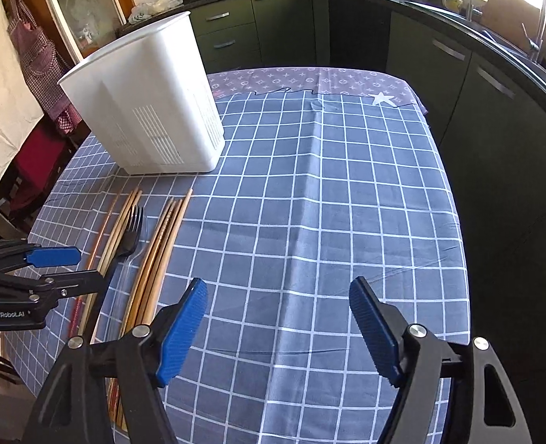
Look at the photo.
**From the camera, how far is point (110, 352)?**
5.8 cm

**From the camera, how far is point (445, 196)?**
19.5 cm

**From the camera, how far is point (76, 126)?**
97.8 cm

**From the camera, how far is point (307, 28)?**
128.7 cm

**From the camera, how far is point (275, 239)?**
19.8 cm

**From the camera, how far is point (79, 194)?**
27.7 cm

